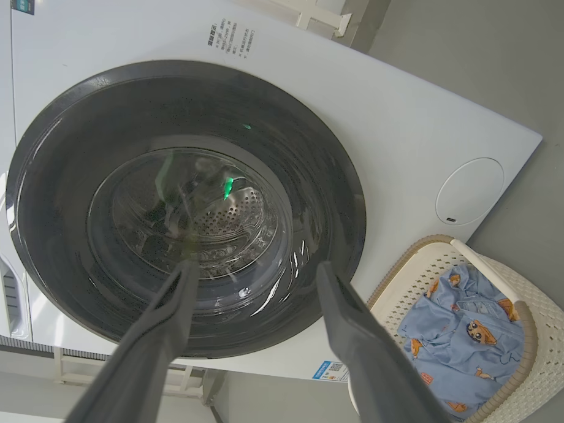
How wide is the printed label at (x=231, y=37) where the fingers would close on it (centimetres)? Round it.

about 3 centimetres

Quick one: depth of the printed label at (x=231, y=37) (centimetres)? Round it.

about 30 centimetres

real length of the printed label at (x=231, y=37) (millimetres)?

about 44 millimetres

